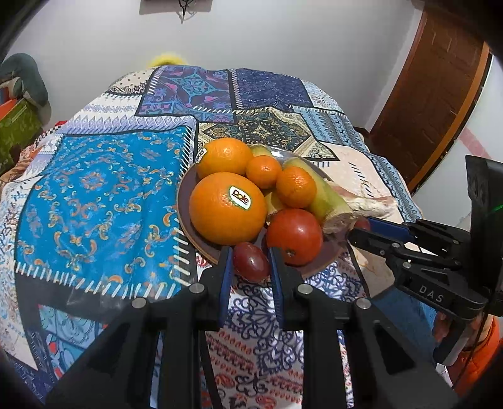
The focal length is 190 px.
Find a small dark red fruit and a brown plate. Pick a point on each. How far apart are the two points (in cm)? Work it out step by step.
Small dark red fruit: pixel (250, 261), depth ≈ 12.5 cm
Brown plate: pixel (210, 250), depth ≈ 15.4 cm
Gap across the image ≈ 3.4 cm
Depth gap = 15.4 − 12.5 = 2.9 cm
Distance = √(gap across the image² + depth gap²) = √(3.4² + 2.9²) = 4.5 cm
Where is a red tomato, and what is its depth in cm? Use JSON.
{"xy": [294, 230], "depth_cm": 14.6}
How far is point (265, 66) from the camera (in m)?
1.08
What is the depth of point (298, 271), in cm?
9.3
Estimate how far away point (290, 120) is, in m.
0.38
